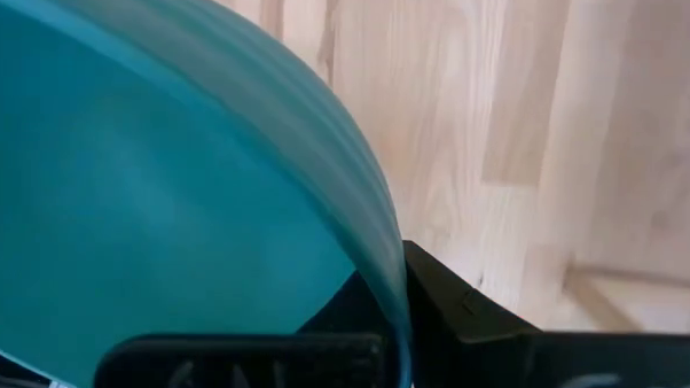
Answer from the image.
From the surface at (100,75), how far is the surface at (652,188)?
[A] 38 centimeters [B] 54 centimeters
A
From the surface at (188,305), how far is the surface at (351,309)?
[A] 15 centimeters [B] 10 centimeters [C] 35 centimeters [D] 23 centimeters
B
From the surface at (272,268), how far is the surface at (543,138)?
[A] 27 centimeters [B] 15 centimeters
A
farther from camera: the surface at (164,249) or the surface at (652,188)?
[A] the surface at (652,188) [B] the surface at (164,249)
A
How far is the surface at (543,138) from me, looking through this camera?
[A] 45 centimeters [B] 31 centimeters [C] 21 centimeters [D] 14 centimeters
B
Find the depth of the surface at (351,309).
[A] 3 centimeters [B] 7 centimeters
B
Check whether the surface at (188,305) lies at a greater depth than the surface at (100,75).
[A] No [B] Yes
B
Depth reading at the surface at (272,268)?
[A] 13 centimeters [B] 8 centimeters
A
